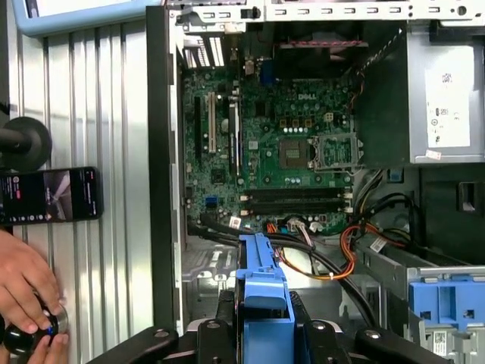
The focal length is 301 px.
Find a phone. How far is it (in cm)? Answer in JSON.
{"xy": [49, 194], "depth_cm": 44.4}
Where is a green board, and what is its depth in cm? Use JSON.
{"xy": [280, 159], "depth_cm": 43.7}
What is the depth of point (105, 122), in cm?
45.5
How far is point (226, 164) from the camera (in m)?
0.439
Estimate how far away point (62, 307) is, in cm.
45.5
